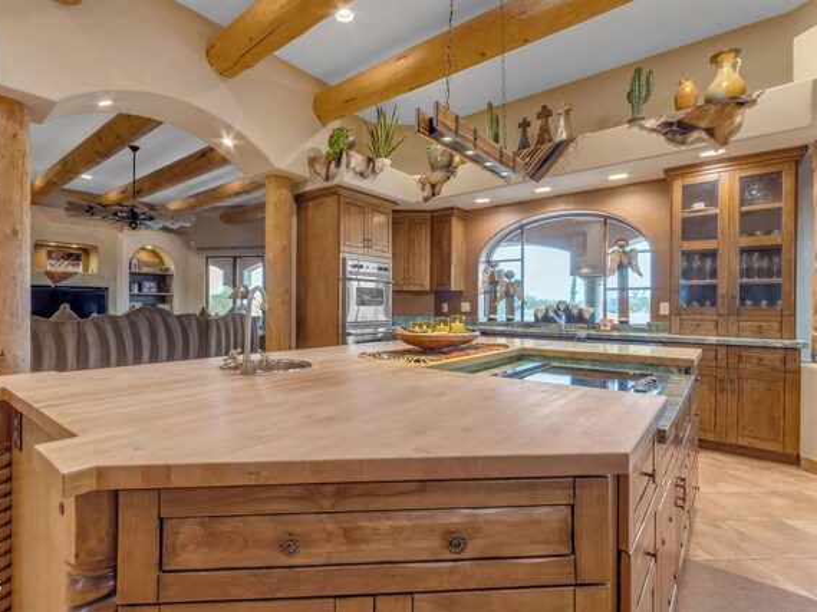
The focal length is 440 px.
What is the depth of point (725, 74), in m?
3.105
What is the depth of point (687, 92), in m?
3.316
